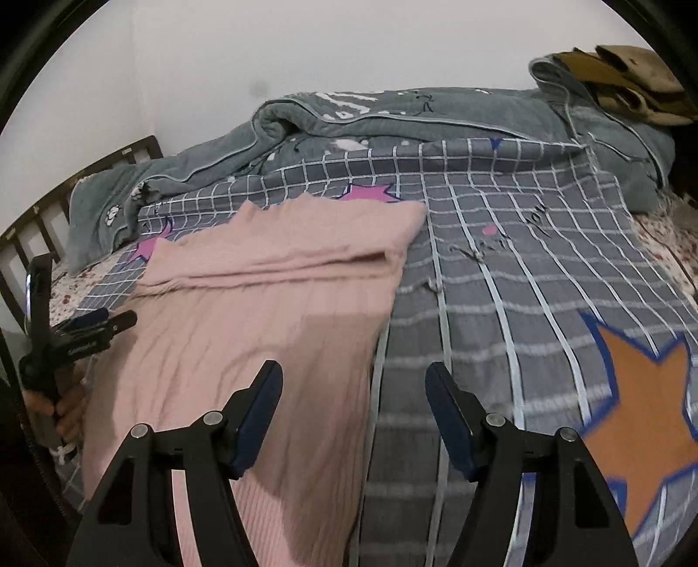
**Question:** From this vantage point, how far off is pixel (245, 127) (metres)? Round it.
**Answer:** 0.53

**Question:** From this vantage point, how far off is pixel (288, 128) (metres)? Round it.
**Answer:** 0.48

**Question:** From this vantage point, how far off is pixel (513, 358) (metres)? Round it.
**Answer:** 0.14

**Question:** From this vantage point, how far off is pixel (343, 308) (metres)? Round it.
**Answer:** 0.20

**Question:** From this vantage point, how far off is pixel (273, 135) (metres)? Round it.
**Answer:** 0.48

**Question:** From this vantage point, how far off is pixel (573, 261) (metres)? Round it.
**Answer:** 0.20

